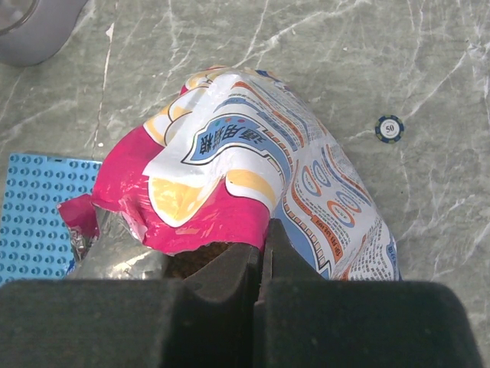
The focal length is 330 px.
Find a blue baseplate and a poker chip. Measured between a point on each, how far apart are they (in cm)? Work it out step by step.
Blue baseplate: pixel (47, 180), depth ~ 44.0 cm
Poker chip: pixel (389, 126), depth ~ 46.6 cm
Gap in the image plane ~ 47.1 cm
Depth gap = 46.6 - 44.0 = 2.6 cm
Straight-line distance = sqrt(gap in the image plane**2 + depth gap**2) = sqrt(47.1**2 + 2.6**2) = 47.2 cm
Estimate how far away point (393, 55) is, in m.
0.472
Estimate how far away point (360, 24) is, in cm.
47.4
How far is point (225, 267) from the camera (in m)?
0.087
